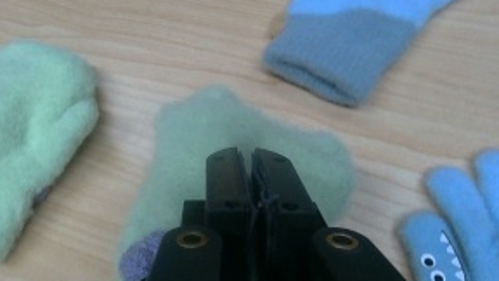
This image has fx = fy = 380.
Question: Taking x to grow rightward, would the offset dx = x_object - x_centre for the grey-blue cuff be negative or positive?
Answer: positive

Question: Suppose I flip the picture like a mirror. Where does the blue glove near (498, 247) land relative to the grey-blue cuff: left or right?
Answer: left

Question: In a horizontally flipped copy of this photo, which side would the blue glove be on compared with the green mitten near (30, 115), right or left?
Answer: left

